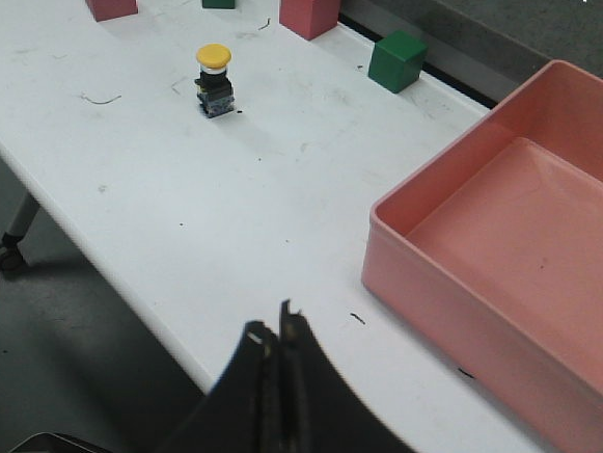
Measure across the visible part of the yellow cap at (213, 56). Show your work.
Real span ≈ 3.7 cm
Endpoints: (196, 56), (230, 56)
Span in the image = 230 - 196 = 34 px
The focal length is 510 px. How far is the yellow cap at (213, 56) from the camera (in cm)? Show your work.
Depth = focal length × real span / span in the image = 510 × 3.7 / 34 = 55.5 cm
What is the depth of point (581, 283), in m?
0.489
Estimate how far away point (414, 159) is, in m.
0.582
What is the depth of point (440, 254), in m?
0.501
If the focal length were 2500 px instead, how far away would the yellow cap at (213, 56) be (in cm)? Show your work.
Depth = focal length × real span / span in the image = 2500 × 3.7 / 34 = 272.1 cm
